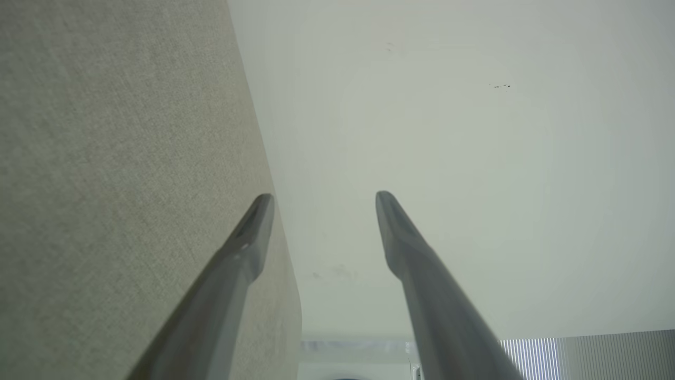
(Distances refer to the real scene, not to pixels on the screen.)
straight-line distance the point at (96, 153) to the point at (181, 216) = 79 millimetres
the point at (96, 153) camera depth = 138 millimetres
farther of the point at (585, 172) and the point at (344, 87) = the point at (585, 172)
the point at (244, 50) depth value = 540 millimetres
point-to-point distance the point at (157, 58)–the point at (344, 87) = 442 millimetres
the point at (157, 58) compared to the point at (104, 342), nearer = the point at (104, 342)
